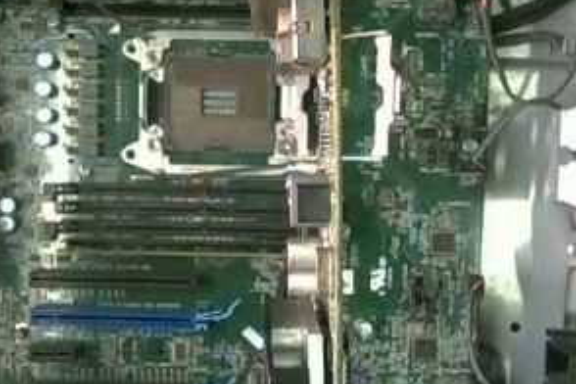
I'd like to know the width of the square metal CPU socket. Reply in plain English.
That'd be about 2.2 in.
